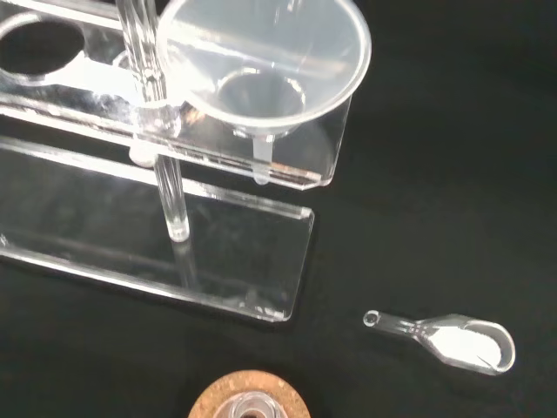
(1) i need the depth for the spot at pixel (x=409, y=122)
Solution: 19.3 in
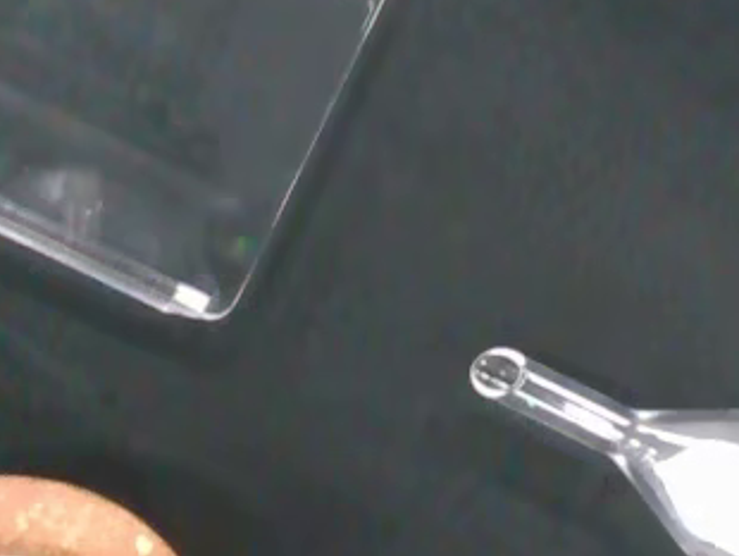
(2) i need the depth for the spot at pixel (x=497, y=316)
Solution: 12.9 in
